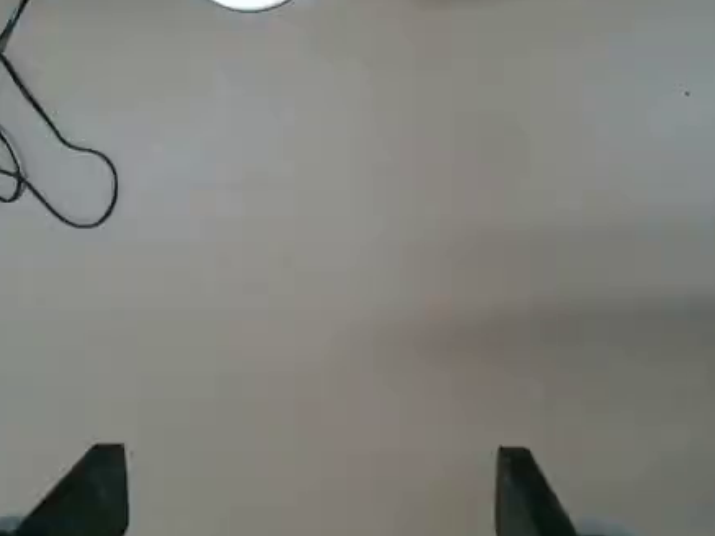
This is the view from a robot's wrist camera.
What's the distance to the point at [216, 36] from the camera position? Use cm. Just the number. 59.7
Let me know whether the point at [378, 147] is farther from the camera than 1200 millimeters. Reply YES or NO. NO.
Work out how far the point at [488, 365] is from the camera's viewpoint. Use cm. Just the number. 63.1
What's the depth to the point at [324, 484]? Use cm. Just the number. 65.0
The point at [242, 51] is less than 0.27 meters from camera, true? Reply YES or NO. NO.
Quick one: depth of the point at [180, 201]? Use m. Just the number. 0.617
